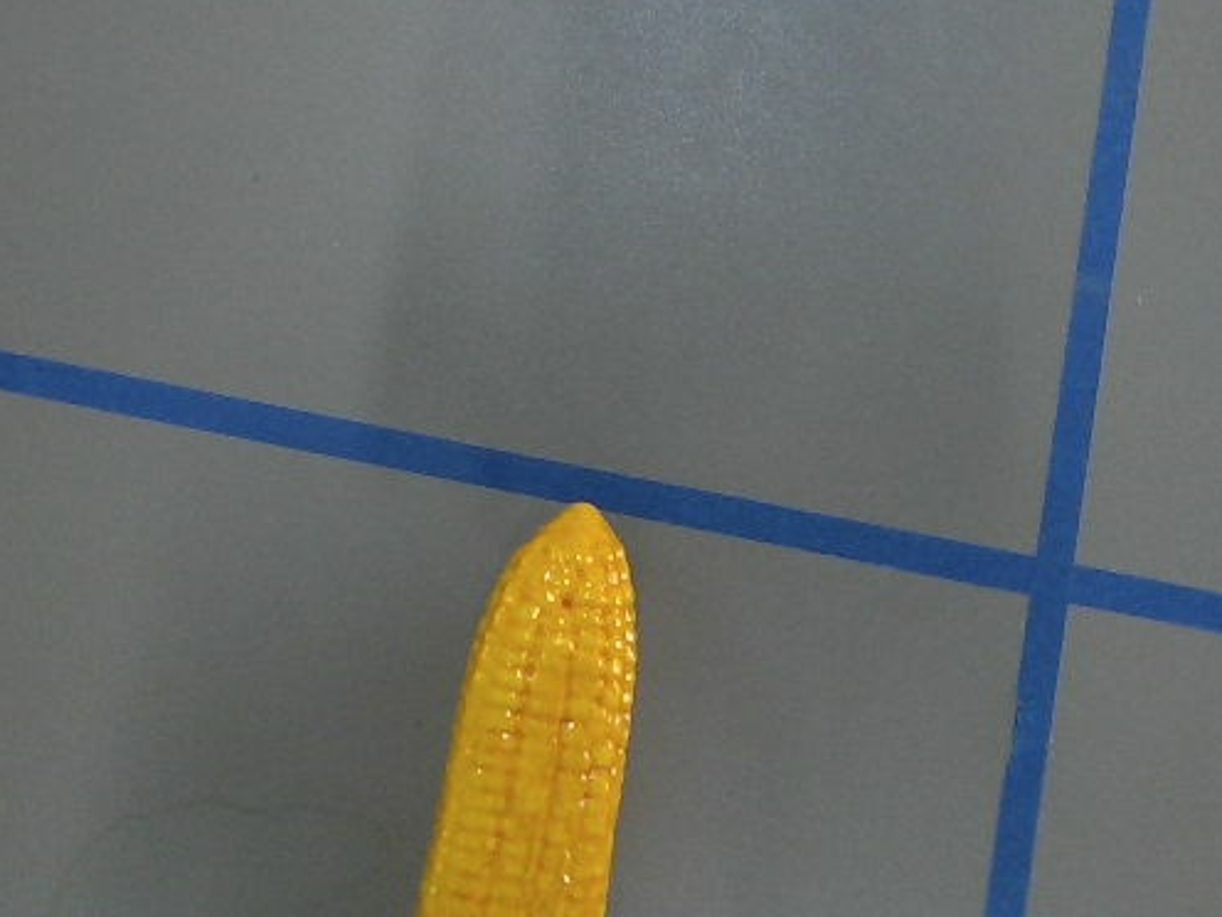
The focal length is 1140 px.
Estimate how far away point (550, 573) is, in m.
0.260
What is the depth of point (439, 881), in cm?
24.3
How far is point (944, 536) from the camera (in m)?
0.293
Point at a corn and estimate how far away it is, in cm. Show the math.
Location: (533, 792)
Edges: (460, 704), (629, 728)
Size in pixels = √((629 - 460)² + (728 - 704)²) = 171 px
True size ≈ 3.8 cm
Distance = focal length · true size / size in pixels = 1140 · 3.8 / 171 = 25.3 cm
